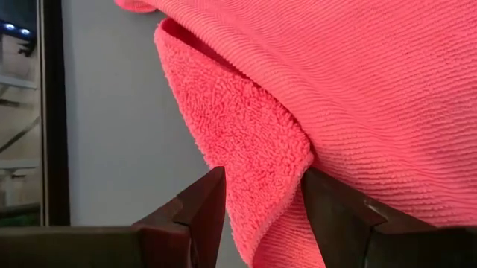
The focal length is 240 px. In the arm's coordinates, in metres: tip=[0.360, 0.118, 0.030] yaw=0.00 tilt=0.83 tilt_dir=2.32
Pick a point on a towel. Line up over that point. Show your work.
Towel: pixel (246, 141)
Spot straight below the gripper: (263, 179)
Offset right in the image ≈ -0.008 m
Offset up in the image ≈ 0.018 m
Image right, in the arm's axes = (cos(yaw), sin(yaw)) = (cos(0.00), sin(0.00)) = (1.000, 0.000)
Image up, in the arm's axes = (-sin(yaw), cos(yaw)) = (0.000, 1.000)
Move = offset right × image right + offset up × image up = -0.008 × (1.000, 0.000) + 0.018 × (0.000, 1.000) = (-0.008, 0.018) m
New position = tip + move = (0.360, 0.118) + (-0.008, 0.018) = (0.352, 0.136) m
Distance to move = √((-0.008)² + 0.018²) = 0.01970 m
Already lined up (within 0.02 m)? 0.01970 < 0.02, so yes
